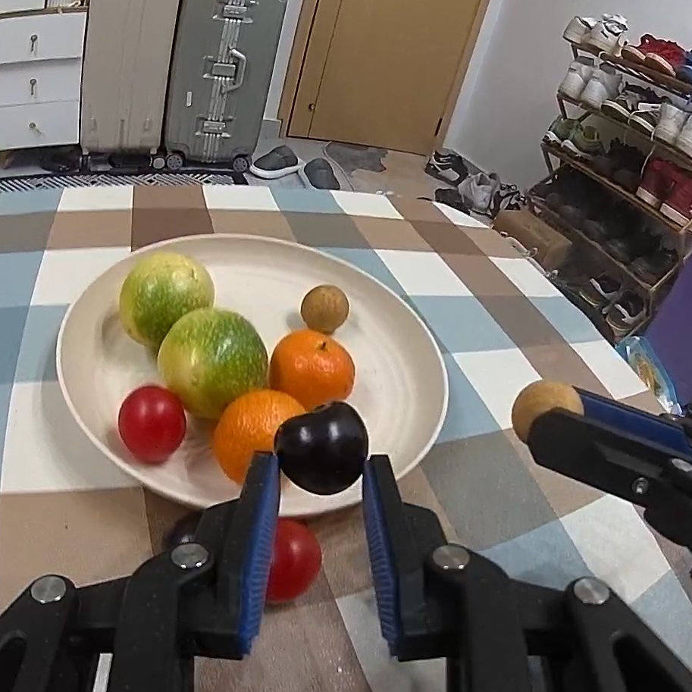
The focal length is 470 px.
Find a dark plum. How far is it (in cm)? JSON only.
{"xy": [323, 446], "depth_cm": 13.0}
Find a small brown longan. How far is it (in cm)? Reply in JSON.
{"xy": [324, 308], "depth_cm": 32.0}
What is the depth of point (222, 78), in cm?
154.7
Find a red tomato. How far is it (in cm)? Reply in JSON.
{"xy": [152, 424], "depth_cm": 20.8}
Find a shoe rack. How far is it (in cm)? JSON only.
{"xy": [637, 153], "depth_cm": 146.4}
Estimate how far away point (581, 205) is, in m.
1.786
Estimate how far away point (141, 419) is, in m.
0.207
